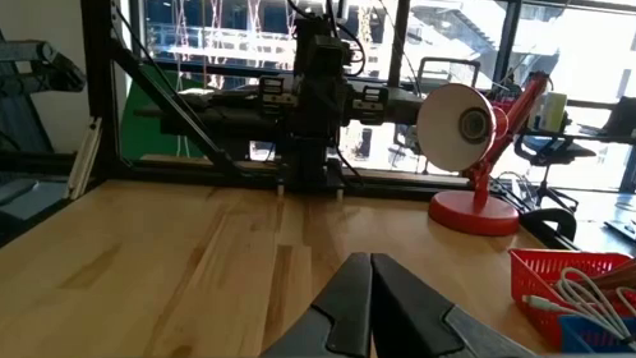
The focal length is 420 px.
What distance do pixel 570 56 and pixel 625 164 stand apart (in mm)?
1051

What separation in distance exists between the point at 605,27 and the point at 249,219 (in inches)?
161.06

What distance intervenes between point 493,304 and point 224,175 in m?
0.514

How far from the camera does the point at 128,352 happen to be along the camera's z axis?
0.343 meters

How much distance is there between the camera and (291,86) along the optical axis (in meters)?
0.618

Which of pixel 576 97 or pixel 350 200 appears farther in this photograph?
pixel 576 97

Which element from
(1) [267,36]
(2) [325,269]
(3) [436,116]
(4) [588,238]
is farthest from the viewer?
(1) [267,36]

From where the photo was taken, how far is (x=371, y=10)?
3.384 metres

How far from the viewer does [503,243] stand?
2.021 feet

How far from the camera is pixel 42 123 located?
3.307m

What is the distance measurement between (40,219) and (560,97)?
2.541 metres

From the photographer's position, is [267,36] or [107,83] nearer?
[107,83]

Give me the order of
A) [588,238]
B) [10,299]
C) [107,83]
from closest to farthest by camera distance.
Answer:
[10,299]
[107,83]
[588,238]

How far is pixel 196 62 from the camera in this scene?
3452 millimetres

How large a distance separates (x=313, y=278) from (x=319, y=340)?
0.429 metres

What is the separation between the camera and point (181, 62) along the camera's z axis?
3.450 meters

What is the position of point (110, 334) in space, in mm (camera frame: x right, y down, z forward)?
(-182, 136, 362)

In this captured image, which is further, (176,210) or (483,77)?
(483,77)

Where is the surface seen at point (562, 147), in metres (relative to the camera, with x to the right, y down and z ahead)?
(1.794, -0.229, 2.954)

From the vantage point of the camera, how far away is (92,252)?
49.7 cm

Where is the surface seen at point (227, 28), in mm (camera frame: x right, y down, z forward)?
(-718, -1201, 3408)

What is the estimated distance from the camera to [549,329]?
0.389 meters

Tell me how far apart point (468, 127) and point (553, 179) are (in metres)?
3.360
